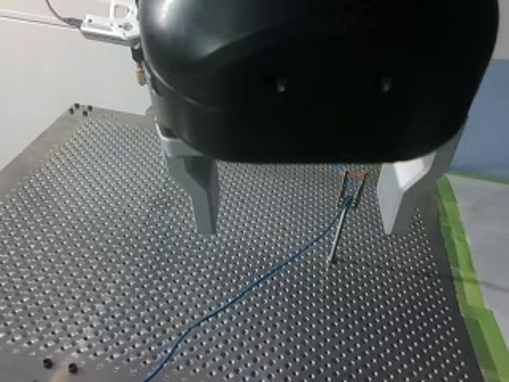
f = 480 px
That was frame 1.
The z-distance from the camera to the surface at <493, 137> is one hundred twenty-three centimetres.
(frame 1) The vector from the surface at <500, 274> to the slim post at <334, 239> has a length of thirty centimetres.
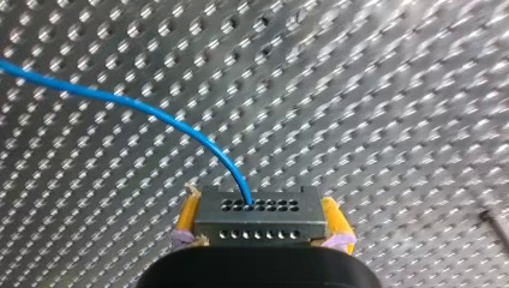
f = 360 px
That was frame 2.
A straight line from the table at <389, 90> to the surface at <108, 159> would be twenty-two centimetres long.
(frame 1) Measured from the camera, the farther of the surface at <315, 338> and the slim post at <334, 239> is the slim post at <334, 239>.
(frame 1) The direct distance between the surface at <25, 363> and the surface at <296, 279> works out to thirty-seven centimetres.
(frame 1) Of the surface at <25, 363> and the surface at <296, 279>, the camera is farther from the surface at <296, 279>.
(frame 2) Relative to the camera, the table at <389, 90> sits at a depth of twenty-four centimetres.
